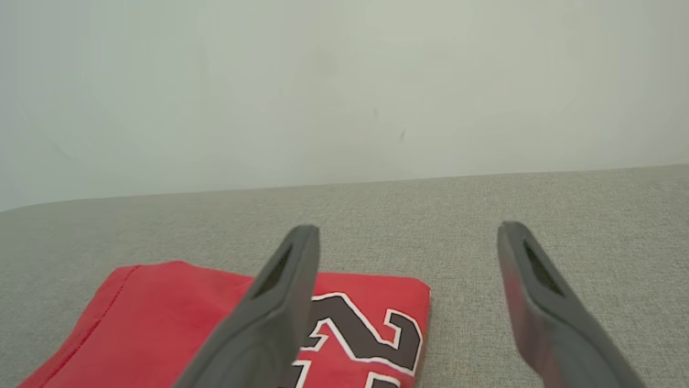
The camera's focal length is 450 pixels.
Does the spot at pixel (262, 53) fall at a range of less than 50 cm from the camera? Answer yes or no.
No.
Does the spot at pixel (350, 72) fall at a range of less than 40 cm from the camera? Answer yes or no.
No.
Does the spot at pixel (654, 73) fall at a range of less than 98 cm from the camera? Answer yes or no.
Yes.
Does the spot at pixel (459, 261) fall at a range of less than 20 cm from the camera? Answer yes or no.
No.
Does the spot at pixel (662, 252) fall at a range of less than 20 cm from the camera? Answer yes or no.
No.
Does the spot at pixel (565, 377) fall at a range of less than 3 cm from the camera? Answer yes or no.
No.
